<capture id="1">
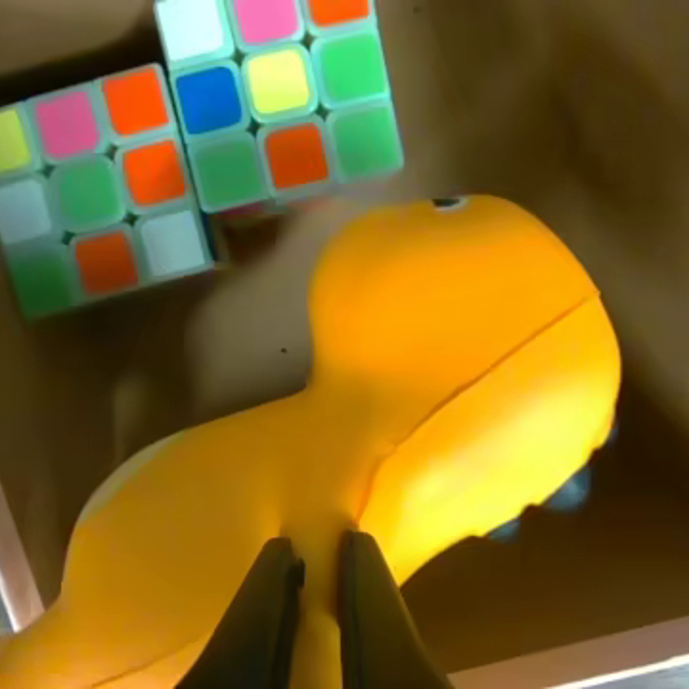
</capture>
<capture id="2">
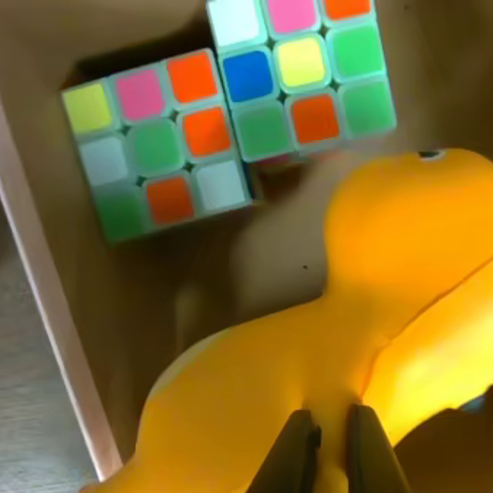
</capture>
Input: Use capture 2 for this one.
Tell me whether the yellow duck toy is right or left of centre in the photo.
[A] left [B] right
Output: B
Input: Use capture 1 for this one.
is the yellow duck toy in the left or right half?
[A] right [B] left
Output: A
